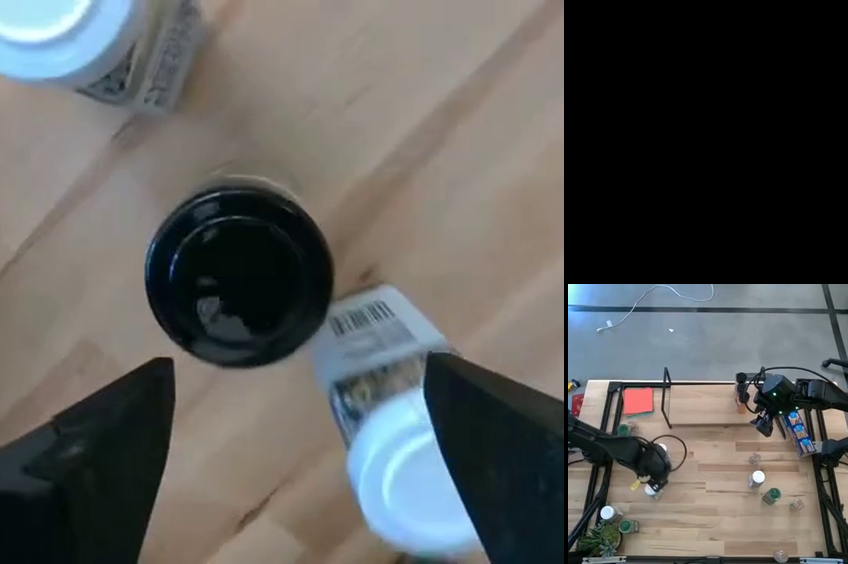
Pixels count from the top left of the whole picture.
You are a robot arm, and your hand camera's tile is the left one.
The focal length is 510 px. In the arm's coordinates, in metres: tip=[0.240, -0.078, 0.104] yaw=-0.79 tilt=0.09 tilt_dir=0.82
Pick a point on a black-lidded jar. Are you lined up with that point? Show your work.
Black-lidded jar: pixel (240, 278)
Where the gripper would land: (290, 350)
Gap right in the image ≈ -0.011 m
Gap up in the image ≈ 0.018 m
Image right, in the arm's axes = (cos(yaw), sin(yaw)) = (cos(-0.79), sin(-0.79)) = (0.704, -0.710)
Image up, in the arm's axes = (-sin(yaw), cos(yaw)) = (0.710, 0.704)
Move = gap right · image right + gap up · image up = -0.011 · (0.704, -0.710) + 0.018 · (0.710, 0.704) = (0.005, 0.020) m
Target = tip + move = (0.240, -0.078) + (0.005, 0.020) = (0.245, -0.058) m
Distance to move = √(0.005² + 0.020²) = 0.021 m
Lined up (within 0.02 m)? 0.021 ≥ 0.02, so no
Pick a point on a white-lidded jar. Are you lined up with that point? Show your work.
White-lidded jar: pixel (409, 456)
Where the gripper would land: (290, 350)
Gap right in the image ≈ 0.031 m
Gap up in the image ≈ -0.027 m
Image right, in the arm's axes = (cos(yaw), sin(yaw)) = (cos(-0.79), sin(-0.79)) = (0.704, -0.710)
Image up, in the arm's axes = (-sin(yaw), cos(yaw)) = (0.710, 0.704)
Move = gap right · image right + gap up · image up = 0.031 · (0.704, -0.710) + (-0.027) · (0.710, 0.704) = (0.003, -0.041) m
Target = tip + move = (0.240, -0.078) + (0.003, -0.041) = (0.243, -0.119) m
Distance to move = √(0.003² + (-0.041)²) = 0.041 m
Lined up (within 0.02 m)? 0.041 ≥ 0.02, so no
